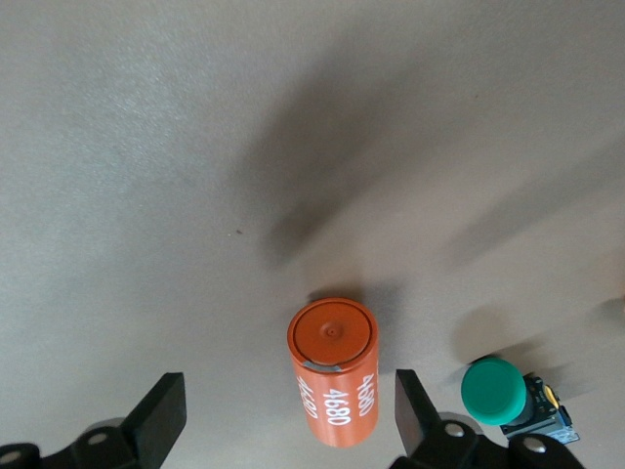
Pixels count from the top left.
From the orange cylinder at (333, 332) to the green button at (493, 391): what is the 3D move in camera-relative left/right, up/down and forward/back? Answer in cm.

9.5 centimetres right, then 4.3 centimetres down, then 3.2 centimetres forward.

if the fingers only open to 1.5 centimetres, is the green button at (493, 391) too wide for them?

Yep.

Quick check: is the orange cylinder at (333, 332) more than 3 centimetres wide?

Yep.

